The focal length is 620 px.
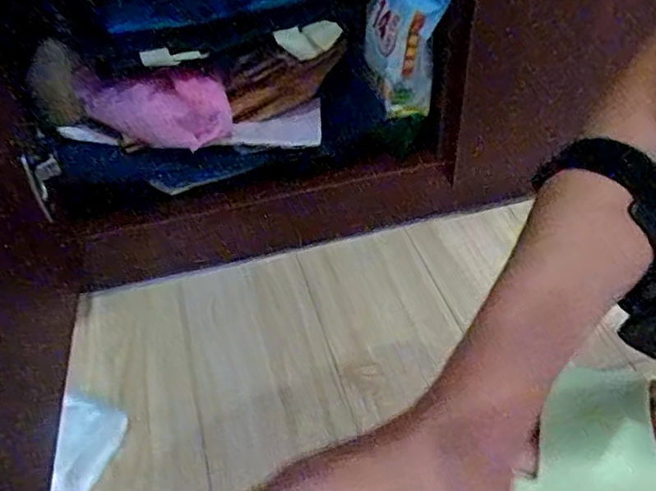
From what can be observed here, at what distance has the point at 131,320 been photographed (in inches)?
24.30

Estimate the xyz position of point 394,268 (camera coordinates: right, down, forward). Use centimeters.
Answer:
(7.1, 2.4, 66.9)

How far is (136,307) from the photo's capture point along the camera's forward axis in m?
0.625

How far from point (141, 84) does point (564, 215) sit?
0.381 m

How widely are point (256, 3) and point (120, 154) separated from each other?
183mm

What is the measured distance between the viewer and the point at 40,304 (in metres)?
0.609

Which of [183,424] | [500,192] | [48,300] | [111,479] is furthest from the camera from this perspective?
[500,192]

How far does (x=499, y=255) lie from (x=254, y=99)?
1.009 feet

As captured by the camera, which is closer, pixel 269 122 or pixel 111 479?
pixel 111 479

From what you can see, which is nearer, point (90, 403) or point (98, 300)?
point (90, 403)

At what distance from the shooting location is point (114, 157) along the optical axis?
1.854 feet

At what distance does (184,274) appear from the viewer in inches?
25.11

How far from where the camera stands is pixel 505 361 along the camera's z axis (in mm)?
243

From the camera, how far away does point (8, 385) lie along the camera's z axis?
62.9cm

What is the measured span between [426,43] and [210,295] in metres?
0.325

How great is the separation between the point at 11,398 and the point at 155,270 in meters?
0.197

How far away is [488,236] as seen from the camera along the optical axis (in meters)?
0.684

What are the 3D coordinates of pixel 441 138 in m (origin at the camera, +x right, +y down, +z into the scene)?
(0.115, -0.108, 0.626)

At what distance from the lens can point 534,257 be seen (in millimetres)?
291

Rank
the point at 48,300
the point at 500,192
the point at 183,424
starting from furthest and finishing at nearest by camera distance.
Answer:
the point at 500,192 → the point at 48,300 → the point at 183,424

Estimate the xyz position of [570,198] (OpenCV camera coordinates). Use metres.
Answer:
(0.114, -0.022, 0.293)

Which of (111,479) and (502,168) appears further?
(502,168)

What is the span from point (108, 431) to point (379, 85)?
0.396m
